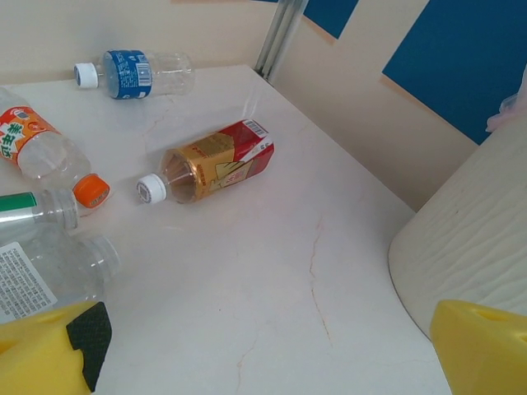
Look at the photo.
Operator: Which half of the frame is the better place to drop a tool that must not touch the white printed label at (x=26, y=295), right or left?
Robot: right
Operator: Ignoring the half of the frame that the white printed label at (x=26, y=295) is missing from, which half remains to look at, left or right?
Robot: left
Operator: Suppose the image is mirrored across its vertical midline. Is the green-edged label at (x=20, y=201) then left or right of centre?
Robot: right
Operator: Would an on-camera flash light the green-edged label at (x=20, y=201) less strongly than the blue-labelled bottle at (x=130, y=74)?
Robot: no
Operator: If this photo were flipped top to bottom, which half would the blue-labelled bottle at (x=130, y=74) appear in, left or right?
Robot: left
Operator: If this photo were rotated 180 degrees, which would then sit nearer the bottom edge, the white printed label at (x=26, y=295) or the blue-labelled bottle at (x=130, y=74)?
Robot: the blue-labelled bottle
